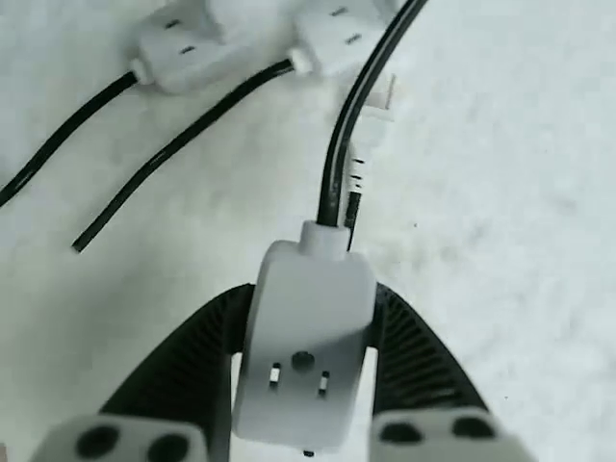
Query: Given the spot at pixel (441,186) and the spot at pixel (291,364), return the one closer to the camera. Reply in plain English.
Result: From the camera's viewpoint, the closer of the spot at pixel (441,186) and the spot at pixel (291,364) is the spot at pixel (291,364).
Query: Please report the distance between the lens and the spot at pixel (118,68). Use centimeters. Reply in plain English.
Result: From the lens, the spot at pixel (118,68) is about 20.2 centimeters away.
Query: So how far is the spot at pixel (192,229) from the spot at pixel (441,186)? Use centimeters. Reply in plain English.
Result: A straight line from the spot at pixel (192,229) to the spot at pixel (441,186) would be 11.7 centimeters long.
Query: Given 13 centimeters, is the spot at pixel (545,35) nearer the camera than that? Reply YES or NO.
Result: NO
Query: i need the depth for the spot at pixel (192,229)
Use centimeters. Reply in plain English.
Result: The distance between the lens and the spot at pixel (192,229) is 20.5 centimeters.
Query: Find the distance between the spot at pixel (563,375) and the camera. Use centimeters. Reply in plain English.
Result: The spot at pixel (563,375) sits 20.7 centimeters from the camera.
